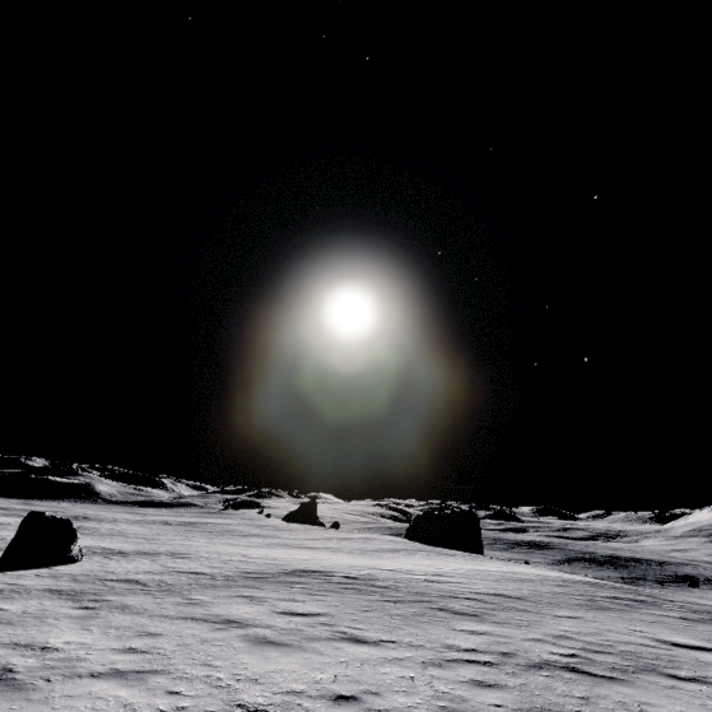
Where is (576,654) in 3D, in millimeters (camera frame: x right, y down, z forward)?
(4493, 6179, 8518)

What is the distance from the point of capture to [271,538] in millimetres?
49539

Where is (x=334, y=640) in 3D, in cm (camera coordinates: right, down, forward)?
(-45, 577, 825)

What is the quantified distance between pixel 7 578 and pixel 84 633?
867cm

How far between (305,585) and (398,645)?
8015 mm

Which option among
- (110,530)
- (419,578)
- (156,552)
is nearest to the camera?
(419,578)

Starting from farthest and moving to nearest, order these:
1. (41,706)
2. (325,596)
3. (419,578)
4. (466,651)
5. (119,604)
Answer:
1. (419,578)
2. (325,596)
3. (119,604)
4. (466,651)
5. (41,706)

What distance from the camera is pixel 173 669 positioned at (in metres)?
6.25

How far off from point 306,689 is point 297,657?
143 centimetres

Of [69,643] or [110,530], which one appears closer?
[69,643]

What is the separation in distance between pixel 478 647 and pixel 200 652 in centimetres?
533

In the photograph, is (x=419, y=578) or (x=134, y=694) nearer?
(x=134, y=694)

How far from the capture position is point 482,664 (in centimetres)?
735

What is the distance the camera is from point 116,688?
17.8ft

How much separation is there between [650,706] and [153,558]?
81.2 ft

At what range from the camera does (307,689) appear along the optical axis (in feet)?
19.0

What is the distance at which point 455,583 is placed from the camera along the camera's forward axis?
17.8m

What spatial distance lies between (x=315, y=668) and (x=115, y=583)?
10432mm

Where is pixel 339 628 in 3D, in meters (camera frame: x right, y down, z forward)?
(-0.38, 6.12, 9.10)

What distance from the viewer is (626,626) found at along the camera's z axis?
11964 mm

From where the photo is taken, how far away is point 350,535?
59686 millimetres

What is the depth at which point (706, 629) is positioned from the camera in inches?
513

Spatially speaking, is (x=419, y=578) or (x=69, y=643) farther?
(x=419, y=578)
